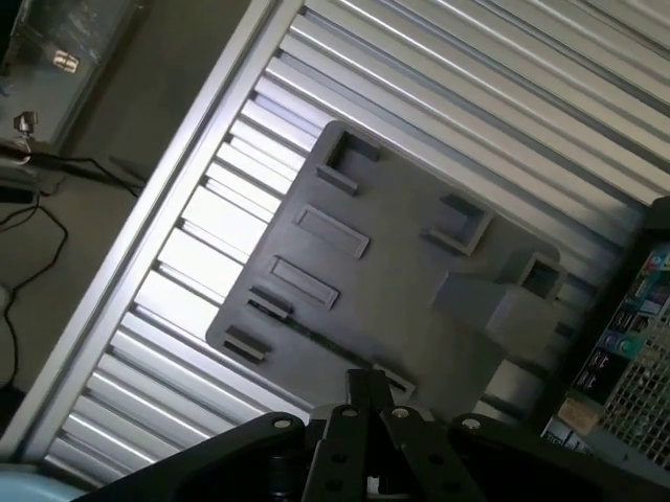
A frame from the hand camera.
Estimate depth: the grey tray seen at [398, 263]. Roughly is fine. Its depth is about 0.33 metres.
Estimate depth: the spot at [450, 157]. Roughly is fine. Its depth is about 0.33 metres.
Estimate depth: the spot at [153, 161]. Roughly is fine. Its depth is about 1.18 metres.
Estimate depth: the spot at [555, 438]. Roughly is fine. Its depth is about 0.31 metres.
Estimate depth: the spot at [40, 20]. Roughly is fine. Its depth is about 1.05 metres.
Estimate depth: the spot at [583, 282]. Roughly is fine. Its depth is about 0.34 metres.
